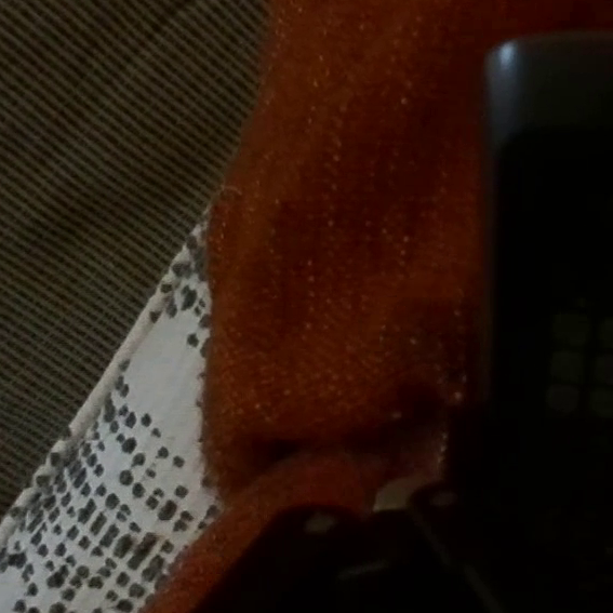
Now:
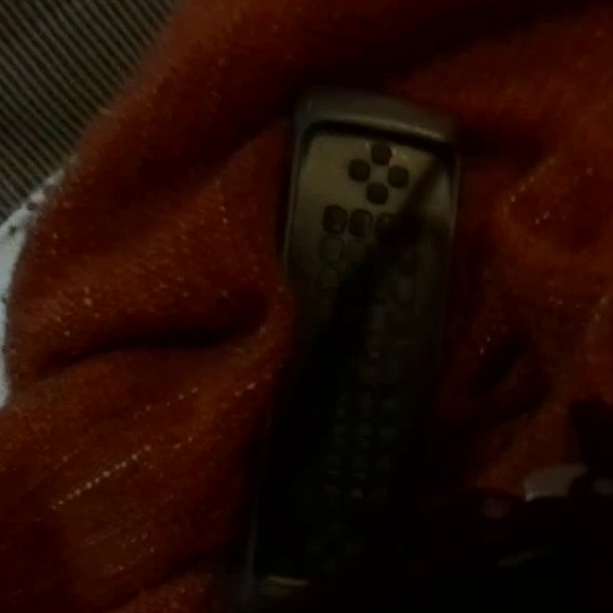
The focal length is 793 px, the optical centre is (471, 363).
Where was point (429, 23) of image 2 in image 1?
[554, 17]
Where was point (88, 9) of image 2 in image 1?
[143, 71]
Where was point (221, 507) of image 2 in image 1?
hidden
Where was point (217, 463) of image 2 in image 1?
hidden
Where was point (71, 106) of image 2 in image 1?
[150, 172]
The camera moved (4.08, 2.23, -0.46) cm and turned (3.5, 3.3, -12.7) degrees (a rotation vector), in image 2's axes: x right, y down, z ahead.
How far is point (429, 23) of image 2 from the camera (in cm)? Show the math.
Match in image 1: (554, 17)
Lens distortion: small
Corrected for the turn = (554, 17) rotated by (-3.5, -3.3, 12.7) degrees = (573, 96)
Parallax in x = 573 - 429 = 144 px
Pixels from centre = 573 - 471 = 102 px
Depth = (focal length · move right - pixels from centre · move ahead) / parallax = (793 · 4.08 - 102 · (-0.46)) / 144 = (3235.44 - (-46.92)) / 144 = 3282.36 / 144 = 22.8 cm
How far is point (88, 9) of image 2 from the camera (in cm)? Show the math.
Match in image 1: (143, 71)
Lens distortion: small
Corrected for the turn = (143, 71) rotated by (-3.5, -3.3, 12.7) degrees = (165, 49)
Parallax in x = 165 - 88 = 77 px
Pixels from centre = 165 - 471 = -306 px
Depth = (focal length · move right - pixels from centre · move ahead) / parallax = (793 · 4.08 - (-306) · (-0.46)) / 77 = (3235.44 - 140.76) / 77 = 3094.68 / 77 = 40.2 cm
